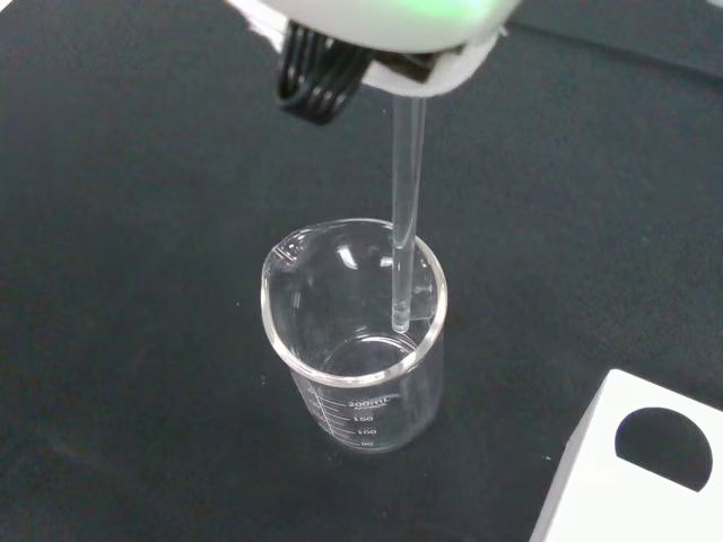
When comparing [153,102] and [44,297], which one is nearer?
[44,297]

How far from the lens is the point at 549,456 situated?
0.312 meters

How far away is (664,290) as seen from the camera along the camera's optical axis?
34.9 centimetres

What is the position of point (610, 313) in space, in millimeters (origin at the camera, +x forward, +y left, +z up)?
(345, -122, -21)

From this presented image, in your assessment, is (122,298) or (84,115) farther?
(84,115)

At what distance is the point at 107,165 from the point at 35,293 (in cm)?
9.0

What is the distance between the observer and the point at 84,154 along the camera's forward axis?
0.427 m

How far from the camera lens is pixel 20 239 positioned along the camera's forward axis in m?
0.398

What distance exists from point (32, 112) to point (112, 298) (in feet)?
0.526

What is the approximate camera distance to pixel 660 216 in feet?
1.217

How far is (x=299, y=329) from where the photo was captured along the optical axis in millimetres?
283

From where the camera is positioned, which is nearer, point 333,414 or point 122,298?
point 333,414

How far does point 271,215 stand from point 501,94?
160 mm

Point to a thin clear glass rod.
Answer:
(403,203)

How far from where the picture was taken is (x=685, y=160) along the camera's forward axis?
0.388 m

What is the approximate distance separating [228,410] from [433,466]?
102mm

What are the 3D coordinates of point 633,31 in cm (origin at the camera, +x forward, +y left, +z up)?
(44.2, -17.0, 15.3)

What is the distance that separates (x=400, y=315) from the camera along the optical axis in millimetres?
307
